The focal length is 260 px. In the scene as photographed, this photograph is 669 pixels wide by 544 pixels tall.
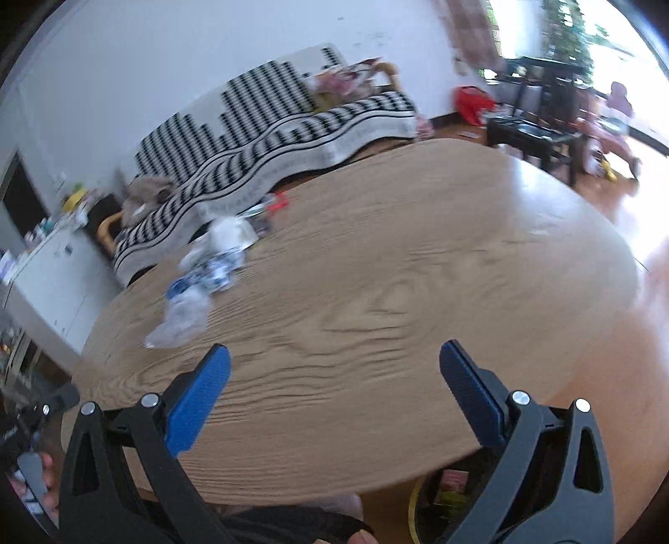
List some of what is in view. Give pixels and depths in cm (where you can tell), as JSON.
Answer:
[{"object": "white cabinet", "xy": [54, 267]}, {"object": "plastic wad", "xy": [182, 318], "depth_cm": 29.3}, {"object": "yellow-rimmed bin", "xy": [443, 493]}]

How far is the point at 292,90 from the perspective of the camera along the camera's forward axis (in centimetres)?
120.8

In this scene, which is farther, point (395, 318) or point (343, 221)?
point (343, 221)

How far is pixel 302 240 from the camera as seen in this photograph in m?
0.362

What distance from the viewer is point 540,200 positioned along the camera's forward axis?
24.3cm

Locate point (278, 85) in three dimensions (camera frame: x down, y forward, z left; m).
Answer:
(-1.114, 1.186, 0.342)

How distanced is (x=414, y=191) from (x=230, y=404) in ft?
1.170

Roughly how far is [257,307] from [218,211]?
0.835 metres

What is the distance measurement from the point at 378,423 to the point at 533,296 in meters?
0.165

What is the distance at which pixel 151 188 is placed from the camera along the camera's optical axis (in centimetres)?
113.7

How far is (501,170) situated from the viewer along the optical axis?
0.316 m

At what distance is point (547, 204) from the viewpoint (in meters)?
0.233

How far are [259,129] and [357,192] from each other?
119.4 centimetres

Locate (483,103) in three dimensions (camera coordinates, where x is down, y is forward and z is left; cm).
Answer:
(-141.5, 151.0, -122.2)

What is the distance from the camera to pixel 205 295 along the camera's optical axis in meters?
0.325

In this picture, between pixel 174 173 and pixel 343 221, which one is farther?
pixel 174 173

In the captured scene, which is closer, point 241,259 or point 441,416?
point 441,416

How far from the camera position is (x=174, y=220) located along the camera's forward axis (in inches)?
36.56
